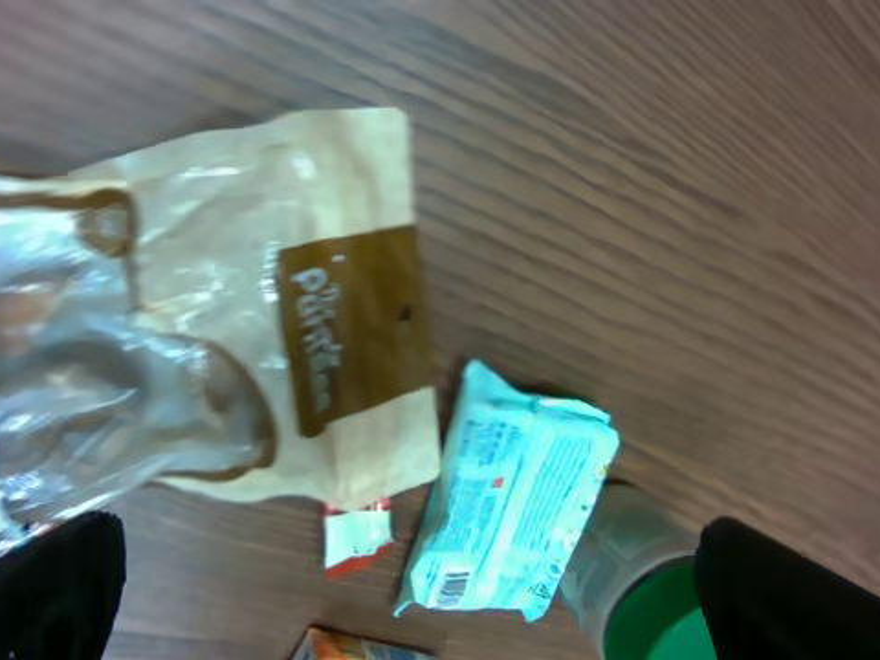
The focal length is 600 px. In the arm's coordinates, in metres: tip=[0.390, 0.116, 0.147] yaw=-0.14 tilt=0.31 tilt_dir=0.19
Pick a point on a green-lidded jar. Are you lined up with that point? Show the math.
Green-lidded jar: at (629, 587)
Spot straight below the gripper: (312, 315)
Error right in the image ≈ 0.117 m
Error up in the image ≈ -0.114 m
Image right, in the arm's axes = (cos(yaw), sin(yaw)) = (cos(-0.14), sin(-0.14)) = (0.990, -0.140)
Image up, in the arm's axes = (-sin(yaw), cos(yaw)) = (0.140, 0.990)
Move = error right · image right + error up · image up = 0.117 · (0.990, -0.140) + (-0.114) · (0.140, 0.990) = (0.100, -0.129) m
New position = tip + move = (0.390, 0.116) + (0.100, -0.129) = (0.490, -0.013) m
Length of the move = √(0.100² + (-0.129)²) = 0.163 m
Lined up (within 0.02 m)? 0.163 ≥ 0.02, so no
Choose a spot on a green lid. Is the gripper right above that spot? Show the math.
Green lid: at (659, 631)
Spot straight below the gripper: (312, 315)
Error right in the image ≈ 0.116 m
Error up in the image ≈ -0.117 m
Image right, in the arm's axes = (cos(yaw), sin(yaw)) = (cos(-0.14), sin(-0.14)) = (0.990, -0.140)
Image up, in the arm's axes = (-sin(yaw), cos(yaw)) = (0.140, 0.990)
Move = error right · image right + error up · image up = 0.116 · (0.990, -0.140) + (-0.117) · (0.140, 0.990) = (0.098, -0.132) m
New position = tip + move = (0.390, 0.116) + (0.098, -0.132) = (0.488, -0.016) m
Length of the move = √(0.098² + (-0.132)²) = 0.164 m
Lined up (within 0.02 m)? 0.164 ≥ 0.02, so no
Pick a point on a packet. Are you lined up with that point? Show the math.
Packet: at (532, 446)
Spot straight below the gripper: (312, 315)
Error right in the image ≈ 0.088 m
Error up in the image ≈ -0.063 m
Image right, in the arm's axes = (cos(yaw), sin(yaw)) = (cos(-0.14), sin(-0.14)) = (0.990, -0.140)
Image up, in the arm's axes = (-sin(yaw), cos(yaw)) = (0.140, 0.990)
Move = error right · image right + error up · image up = 0.088 · (0.990, -0.140) + (-0.063) · (0.140, 0.990) = (0.078, -0.075) m
New position = tip + move = (0.390, 0.116) + (0.078, -0.075) = (0.468, 0.041) m
Length of the move = √(0.078² + (-0.075)²) = 0.108 m
Lined up (within 0.02 m)? 0.108 ≥ 0.02, so no
